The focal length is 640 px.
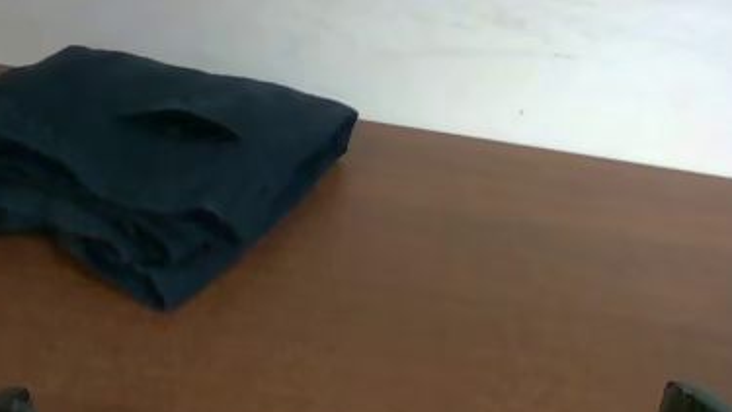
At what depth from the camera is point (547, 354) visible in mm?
372

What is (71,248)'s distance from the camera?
0.367 m

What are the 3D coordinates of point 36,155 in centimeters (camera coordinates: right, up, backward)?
(-20.1, 3.1, -37.9)

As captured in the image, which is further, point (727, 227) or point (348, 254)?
point (727, 227)

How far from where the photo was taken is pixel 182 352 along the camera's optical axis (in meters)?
0.330

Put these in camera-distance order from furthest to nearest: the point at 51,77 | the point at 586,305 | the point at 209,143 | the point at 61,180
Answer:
1. the point at 51,77
2. the point at 209,143
3. the point at 586,305
4. the point at 61,180

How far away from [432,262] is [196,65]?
1.063 ft

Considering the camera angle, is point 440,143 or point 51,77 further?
point 440,143

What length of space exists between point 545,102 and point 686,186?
0.154 m

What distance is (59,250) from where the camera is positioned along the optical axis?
0.385m

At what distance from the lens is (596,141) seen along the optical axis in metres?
0.625

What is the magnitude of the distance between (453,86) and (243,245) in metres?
0.303

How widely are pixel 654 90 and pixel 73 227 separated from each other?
51.2 centimetres

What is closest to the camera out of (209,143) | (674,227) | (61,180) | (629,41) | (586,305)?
(61,180)

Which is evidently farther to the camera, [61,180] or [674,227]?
[674,227]

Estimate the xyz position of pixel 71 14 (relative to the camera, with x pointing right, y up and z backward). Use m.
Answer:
(-0.281, 0.182, -0.591)

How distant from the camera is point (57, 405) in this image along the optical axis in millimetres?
290

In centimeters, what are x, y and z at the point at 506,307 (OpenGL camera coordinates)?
(8.9, -6.4, -40.5)

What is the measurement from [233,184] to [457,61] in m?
0.284

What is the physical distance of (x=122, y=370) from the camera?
12.35 inches

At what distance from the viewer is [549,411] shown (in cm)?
33.5

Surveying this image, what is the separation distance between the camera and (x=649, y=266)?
0.472 meters

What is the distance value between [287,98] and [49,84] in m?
0.182
